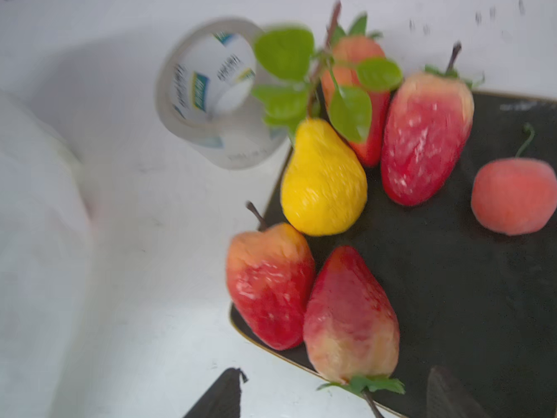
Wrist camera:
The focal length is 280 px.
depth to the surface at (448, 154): 15 cm
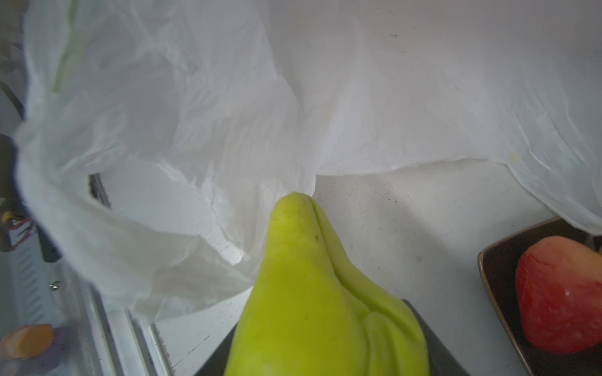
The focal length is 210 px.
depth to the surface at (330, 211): 22 cm
